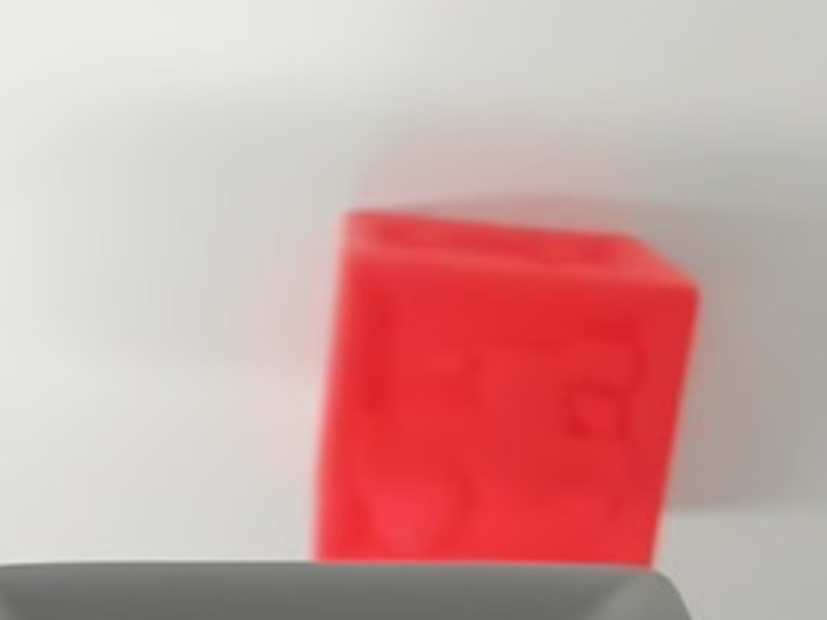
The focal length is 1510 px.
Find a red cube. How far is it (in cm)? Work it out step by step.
Pixel: (507, 369)
Endpoints: (331, 383), (674, 415)
Span in pixels = √((674 − 331)² + (415 − 383)²) = 344 px
Actual span ≈ 5.3 cm
Depth = focal length × actual span / span in pixels = 1510 × 5.3 / 344 = 23.3 cm
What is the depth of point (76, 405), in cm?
28.6
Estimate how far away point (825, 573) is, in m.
0.29
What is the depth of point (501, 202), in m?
0.27
